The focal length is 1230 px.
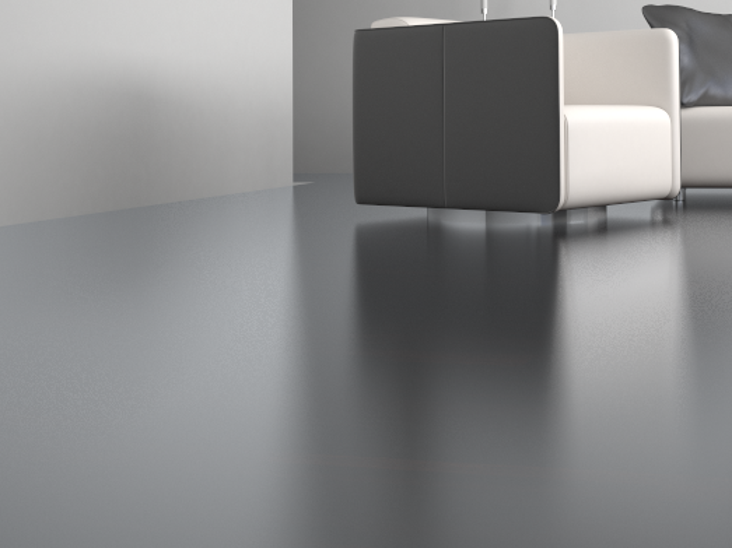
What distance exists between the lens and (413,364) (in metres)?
1.77

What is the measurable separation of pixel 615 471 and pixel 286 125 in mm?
5357

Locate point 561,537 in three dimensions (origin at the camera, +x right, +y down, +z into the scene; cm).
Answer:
(16, 21, 105)

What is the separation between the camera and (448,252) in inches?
126

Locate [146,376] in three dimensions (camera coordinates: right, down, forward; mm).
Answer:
(-292, 133, 1745)

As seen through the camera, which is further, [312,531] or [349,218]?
[349,218]

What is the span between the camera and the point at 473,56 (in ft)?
12.8

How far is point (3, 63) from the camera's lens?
4.21 meters

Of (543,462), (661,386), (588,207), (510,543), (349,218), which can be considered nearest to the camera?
(510,543)

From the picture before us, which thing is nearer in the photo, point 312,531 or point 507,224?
point 312,531

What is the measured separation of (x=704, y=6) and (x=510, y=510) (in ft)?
21.3

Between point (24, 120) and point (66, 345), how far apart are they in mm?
2535

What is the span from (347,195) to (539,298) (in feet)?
11.0

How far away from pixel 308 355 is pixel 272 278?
2.96ft

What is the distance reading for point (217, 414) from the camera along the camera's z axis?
4.97 feet

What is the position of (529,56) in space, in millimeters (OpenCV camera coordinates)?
(504, -668, 3754)

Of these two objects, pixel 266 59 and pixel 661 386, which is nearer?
pixel 661 386

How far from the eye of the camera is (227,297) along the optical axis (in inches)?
97.8

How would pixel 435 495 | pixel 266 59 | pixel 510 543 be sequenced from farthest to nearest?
pixel 266 59, pixel 435 495, pixel 510 543

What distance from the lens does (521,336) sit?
1.97 meters

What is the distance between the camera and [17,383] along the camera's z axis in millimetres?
1726

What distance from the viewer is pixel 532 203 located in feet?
12.5

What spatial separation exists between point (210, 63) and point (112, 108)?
2.79ft
